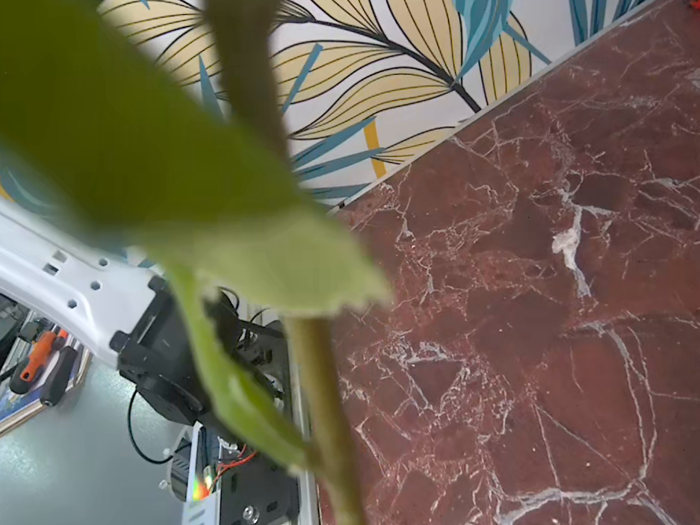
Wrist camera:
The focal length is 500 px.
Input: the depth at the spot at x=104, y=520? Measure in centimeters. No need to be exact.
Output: Its depth is about 49 cm.
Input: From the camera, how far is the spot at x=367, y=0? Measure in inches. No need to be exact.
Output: 22 in, roughly.
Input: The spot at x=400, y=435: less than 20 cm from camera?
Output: no
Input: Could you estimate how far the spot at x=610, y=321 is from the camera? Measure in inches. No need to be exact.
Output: Roughly 13 in from the viewpoint.
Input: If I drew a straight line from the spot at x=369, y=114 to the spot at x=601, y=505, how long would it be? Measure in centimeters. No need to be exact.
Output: My estimate is 49 cm.
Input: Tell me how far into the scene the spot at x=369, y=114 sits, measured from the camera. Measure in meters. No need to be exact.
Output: It's 0.65 m away.
